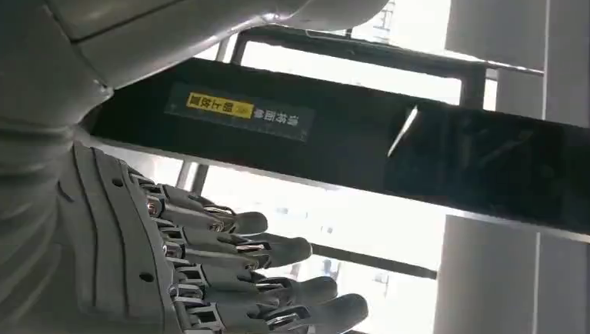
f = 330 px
pixel x=180, y=71 z distance from camera: 478 millimeters.
estimated depth of pixel x=137, y=122: 459 millimeters.
estimated 3D distance, pixel x=284, y=101 to pixel x=180, y=71: 159 millimeters.
pixel x=355, y=137 camera distance: 437 millimeters.
pixel x=153, y=92 depth (from camera): 469 millimeters.
